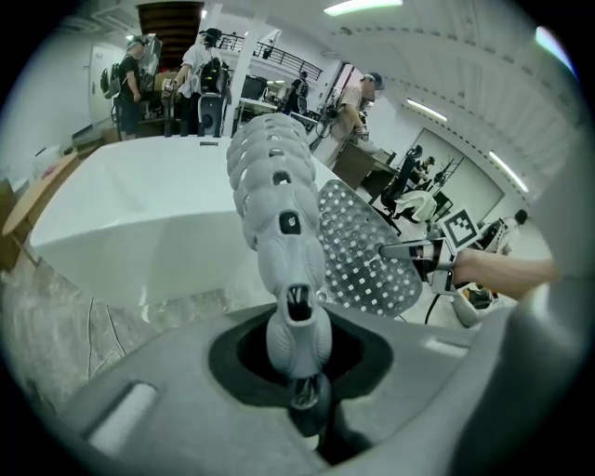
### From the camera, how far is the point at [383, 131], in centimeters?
447.7 centimeters.

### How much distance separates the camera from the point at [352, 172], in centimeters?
152.5 centimeters.

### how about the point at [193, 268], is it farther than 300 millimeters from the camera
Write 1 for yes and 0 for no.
1

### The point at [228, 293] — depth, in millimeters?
679 millimeters.

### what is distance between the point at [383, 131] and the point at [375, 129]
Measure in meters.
0.369 meters.

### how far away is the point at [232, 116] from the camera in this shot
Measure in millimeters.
2137 millimeters.

